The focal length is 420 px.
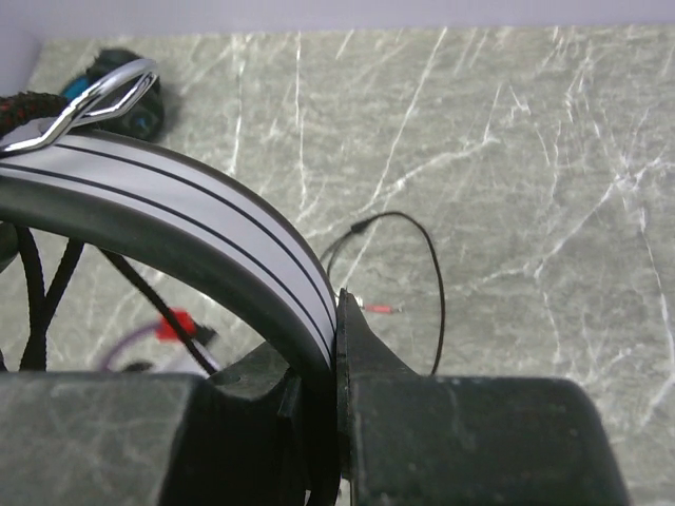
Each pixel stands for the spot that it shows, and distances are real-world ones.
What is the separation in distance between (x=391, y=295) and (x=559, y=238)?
227 mm

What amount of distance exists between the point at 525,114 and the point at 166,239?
618 millimetres

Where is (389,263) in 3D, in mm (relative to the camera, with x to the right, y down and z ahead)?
(60, 17, 563)

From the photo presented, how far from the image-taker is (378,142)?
24.22 inches

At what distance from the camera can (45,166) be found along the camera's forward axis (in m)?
0.068

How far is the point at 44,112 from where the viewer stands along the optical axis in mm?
74

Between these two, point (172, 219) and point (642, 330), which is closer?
point (172, 219)

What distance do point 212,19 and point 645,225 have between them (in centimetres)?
73.6

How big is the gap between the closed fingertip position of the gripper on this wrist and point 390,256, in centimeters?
42.1

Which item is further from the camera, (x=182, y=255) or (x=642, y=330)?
(x=642, y=330)

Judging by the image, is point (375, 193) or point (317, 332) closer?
point (317, 332)

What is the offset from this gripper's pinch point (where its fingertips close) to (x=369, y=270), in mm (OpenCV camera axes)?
(39, 8, 416)

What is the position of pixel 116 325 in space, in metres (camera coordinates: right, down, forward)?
(-0.342, 0.112, 0.616)

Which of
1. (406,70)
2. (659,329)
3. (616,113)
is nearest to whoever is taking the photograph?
(659,329)

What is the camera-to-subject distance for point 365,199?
0.594 meters

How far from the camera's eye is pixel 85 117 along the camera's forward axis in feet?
0.258

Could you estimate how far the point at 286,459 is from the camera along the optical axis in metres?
0.062

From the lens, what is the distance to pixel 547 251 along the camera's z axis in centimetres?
52.8

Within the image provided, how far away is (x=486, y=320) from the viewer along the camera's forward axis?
519mm

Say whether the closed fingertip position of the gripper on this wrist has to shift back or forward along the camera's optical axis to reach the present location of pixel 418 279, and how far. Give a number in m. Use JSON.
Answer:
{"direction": "forward", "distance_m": 0.400}

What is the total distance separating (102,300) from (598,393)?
27.15 inches

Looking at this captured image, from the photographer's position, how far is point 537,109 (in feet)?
1.911

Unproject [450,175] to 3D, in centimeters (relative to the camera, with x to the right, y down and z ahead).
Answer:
(14.8, -10.5, 58.0)

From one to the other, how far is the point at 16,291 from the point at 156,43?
0.494 meters

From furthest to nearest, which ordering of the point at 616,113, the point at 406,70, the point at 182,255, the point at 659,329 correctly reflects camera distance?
1. the point at 406,70
2. the point at 616,113
3. the point at 659,329
4. the point at 182,255

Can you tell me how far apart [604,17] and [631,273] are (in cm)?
37.5

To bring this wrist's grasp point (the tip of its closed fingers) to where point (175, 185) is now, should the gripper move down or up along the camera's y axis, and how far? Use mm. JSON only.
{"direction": "up", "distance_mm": 31}
